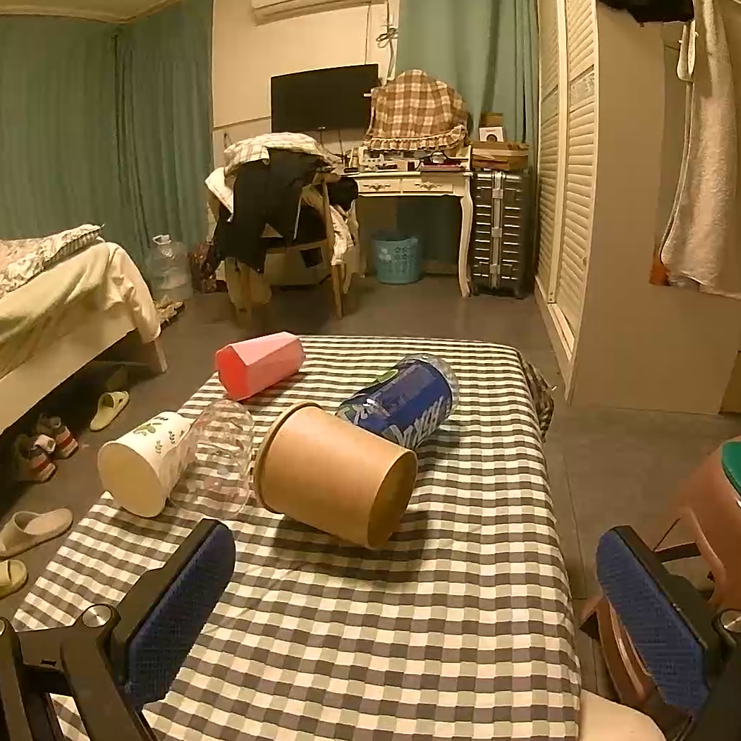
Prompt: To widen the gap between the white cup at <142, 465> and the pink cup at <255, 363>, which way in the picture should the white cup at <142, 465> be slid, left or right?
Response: left

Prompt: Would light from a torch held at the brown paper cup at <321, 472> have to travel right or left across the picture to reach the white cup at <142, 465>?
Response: left

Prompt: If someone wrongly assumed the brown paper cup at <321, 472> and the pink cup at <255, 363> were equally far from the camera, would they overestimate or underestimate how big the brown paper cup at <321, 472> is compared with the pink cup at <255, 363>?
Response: overestimate

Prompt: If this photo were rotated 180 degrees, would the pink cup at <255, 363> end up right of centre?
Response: yes

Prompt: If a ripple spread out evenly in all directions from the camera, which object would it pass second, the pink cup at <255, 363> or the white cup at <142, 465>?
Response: the pink cup

